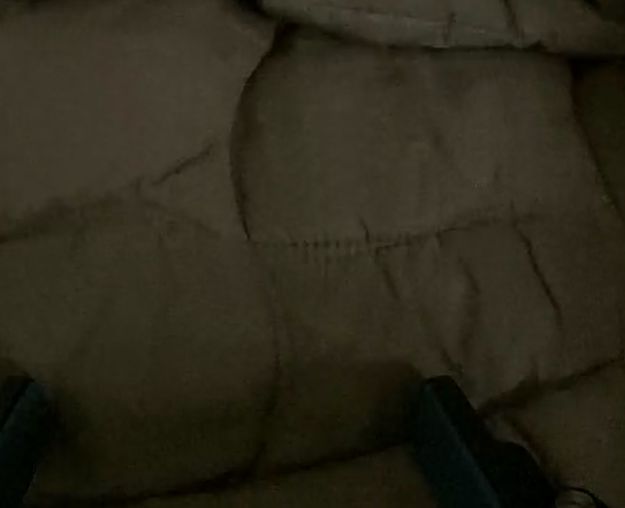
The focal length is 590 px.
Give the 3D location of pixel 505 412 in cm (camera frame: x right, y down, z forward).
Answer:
(4.0, 3.2, 11.1)

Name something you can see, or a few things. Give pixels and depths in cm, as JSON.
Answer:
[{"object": "olive-green hooded puffer jacket", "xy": [332, 127], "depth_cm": 13.5}]

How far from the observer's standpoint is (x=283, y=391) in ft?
0.369

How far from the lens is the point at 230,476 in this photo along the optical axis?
106 millimetres

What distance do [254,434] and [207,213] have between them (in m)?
0.048

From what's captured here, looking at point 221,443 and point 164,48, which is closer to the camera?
point 221,443

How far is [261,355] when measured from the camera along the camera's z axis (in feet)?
0.378

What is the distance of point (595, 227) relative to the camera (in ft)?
0.429

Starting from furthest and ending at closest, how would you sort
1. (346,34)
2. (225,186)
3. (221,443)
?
(346,34) > (225,186) > (221,443)

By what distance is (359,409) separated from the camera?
111mm

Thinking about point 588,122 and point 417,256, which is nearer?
point 417,256

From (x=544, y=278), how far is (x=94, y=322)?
0.317 ft

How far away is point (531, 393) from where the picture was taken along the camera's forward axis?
113 mm

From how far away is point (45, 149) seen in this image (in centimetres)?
12.8

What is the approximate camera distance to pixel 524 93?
14.5cm

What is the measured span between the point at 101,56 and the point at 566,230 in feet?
0.407

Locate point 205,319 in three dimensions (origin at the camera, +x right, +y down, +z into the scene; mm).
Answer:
(-22, 13, 117)

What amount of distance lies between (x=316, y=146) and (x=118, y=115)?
0.048 meters
